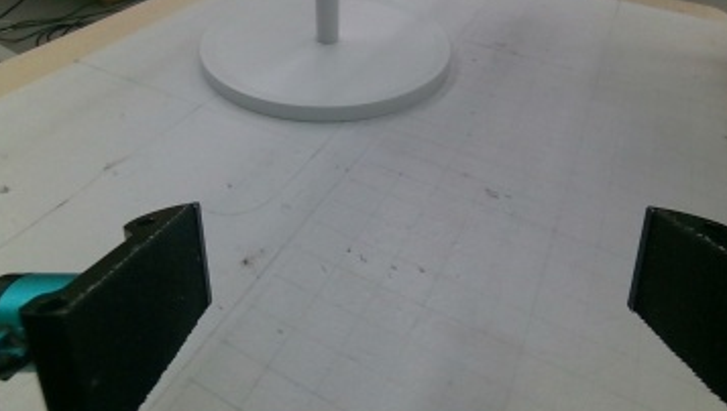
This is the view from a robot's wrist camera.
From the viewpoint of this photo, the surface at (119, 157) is 27.9 centimeters away.
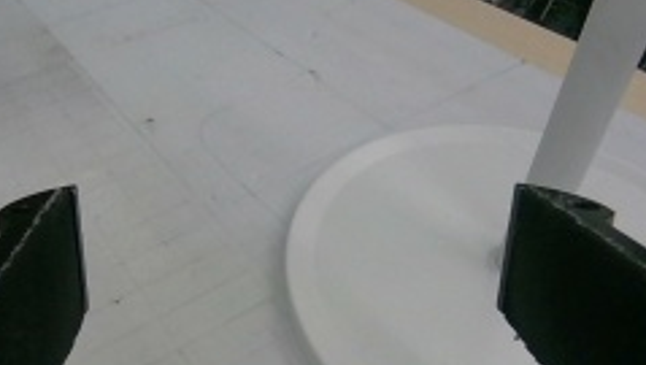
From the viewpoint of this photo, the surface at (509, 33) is 48.3 centimeters away.
